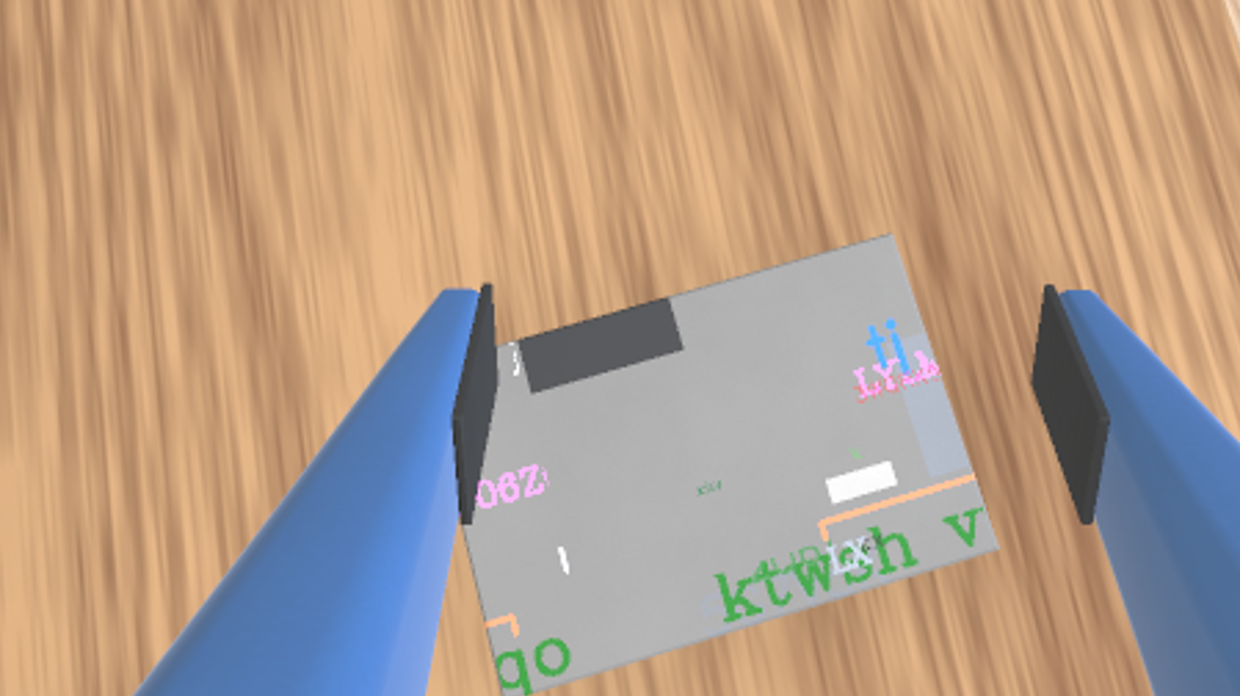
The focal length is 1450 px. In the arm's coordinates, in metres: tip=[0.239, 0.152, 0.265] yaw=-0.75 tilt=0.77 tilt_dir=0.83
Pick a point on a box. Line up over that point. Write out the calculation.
Box: at (713, 468)
Where the gripper would land if it went straight down: (723, 481)
Offset right in the image ≈ -0.002 m
Offset up in the image ≈ 0.004 m
Image right, in the arm's axes = (cos(yaw), sin(yaw)) = (cos(-0.75), sin(-0.75)) = (0.732, -0.682)
Image up, in the arm's axes = (-sin(yaw), cos(yaw)) = (0.682, 0.732)
Move = offset right × image right + offset up × image up = -0.002 × (0.732, -0.682) + 0.004 × (0.682, 0.732) = (0.001, 0.004) m
New position = tip + move = (0.239, 0.152) + (0.001, 0.004) = (0.240, 0.156) m
Distance to move = √(0.001² + 0.004²) = 0.004 m
Lined up to begin with (within 0.02 m)? 0.004 < 0.02, so yes
